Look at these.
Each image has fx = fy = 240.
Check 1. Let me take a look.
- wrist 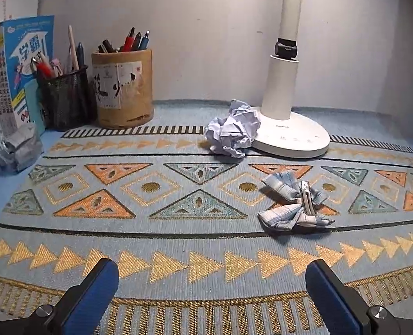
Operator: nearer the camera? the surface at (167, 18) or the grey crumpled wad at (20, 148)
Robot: the grey crumpled wad at (20, 148)
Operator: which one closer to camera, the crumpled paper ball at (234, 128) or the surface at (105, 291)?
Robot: the surface at (105, 291)
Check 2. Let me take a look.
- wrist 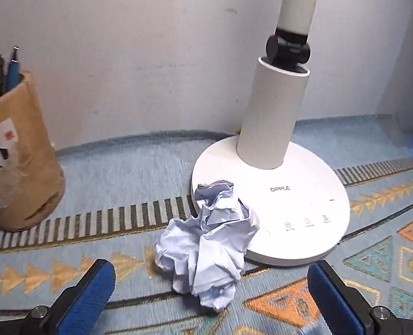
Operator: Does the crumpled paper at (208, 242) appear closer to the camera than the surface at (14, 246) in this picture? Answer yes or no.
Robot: yes
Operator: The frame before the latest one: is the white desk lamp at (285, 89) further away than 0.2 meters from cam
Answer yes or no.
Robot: yes
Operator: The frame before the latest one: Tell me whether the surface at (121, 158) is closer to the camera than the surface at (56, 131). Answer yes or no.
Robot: yes
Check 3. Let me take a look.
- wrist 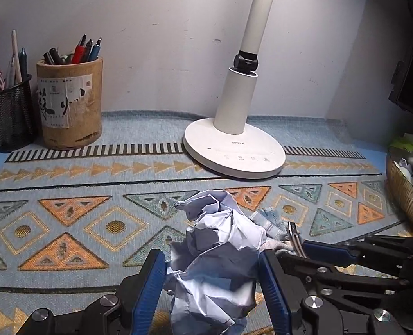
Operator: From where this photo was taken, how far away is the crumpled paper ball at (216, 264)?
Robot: 0.110 meters
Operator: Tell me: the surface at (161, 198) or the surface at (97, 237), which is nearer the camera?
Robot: the surface at (97, 237)
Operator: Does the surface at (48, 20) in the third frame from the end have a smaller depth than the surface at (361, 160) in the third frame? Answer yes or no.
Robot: yes
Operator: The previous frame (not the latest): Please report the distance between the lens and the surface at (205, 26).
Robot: 0.201 meters
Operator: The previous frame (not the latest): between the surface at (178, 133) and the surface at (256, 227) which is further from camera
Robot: the surface at (178, 133)
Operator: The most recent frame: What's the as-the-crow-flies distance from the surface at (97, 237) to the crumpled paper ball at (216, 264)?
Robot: 0.138 meters
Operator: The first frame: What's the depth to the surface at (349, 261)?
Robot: 0.167 meters
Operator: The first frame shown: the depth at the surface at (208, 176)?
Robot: 0.262 meters
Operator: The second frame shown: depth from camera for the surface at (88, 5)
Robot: 0.154 meters
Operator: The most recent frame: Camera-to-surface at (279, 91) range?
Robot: 0.447 meters
